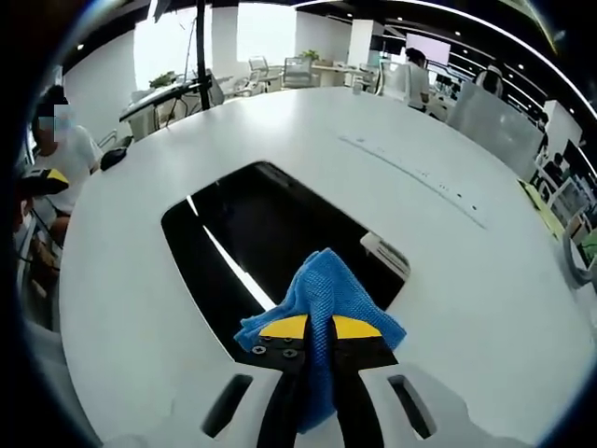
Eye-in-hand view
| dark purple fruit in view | false |
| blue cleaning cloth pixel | column 322, row 291 |
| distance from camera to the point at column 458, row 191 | 0.267 m |
